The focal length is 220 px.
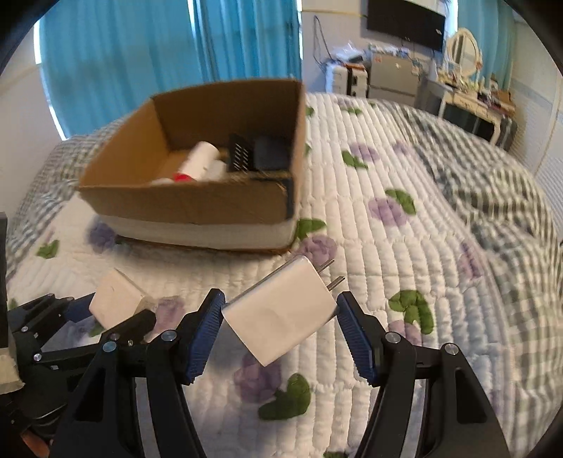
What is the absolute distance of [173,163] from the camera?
29.1 cm

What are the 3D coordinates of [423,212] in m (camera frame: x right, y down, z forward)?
(0.158, -0.026, 0.204)

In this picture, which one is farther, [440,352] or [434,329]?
[434,329]

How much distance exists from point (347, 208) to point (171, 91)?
28.0 cm

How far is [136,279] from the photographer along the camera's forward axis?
8.03 inches

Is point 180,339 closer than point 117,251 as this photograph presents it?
Yes

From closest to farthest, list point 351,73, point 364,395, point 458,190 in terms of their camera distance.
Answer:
1. point 364,395
2. point 458,190
3. point 351,73

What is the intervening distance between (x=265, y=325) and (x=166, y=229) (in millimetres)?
134

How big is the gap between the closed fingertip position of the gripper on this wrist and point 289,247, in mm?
88

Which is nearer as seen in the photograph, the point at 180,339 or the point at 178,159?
the point at 180,339

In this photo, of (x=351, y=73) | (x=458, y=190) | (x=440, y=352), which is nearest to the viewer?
(x=440, y=352)

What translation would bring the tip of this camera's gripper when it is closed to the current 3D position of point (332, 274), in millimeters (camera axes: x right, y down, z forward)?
(42, -4, 52)

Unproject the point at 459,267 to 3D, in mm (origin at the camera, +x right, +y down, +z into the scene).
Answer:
(158, 27, 144)

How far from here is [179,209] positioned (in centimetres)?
15.0

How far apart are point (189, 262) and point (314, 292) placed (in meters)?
0.161

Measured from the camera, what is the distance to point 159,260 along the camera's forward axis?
0.718ft

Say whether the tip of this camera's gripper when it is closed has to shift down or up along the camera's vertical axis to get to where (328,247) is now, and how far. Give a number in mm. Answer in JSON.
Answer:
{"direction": "up", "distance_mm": 27}

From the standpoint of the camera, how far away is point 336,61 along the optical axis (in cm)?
126.6

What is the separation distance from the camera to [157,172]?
0.282m

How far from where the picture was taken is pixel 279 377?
0.146m

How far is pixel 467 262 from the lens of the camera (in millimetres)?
142

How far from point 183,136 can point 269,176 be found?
25.0 cm

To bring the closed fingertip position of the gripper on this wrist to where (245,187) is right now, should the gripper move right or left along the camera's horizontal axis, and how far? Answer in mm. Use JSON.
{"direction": "left", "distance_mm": 24}

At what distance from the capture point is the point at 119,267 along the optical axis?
0.677ft

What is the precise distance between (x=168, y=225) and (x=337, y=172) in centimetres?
20.5

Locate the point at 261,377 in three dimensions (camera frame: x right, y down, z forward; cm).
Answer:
(-1.6, 11.4, 14.9)

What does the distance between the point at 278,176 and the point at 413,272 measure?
0.139m
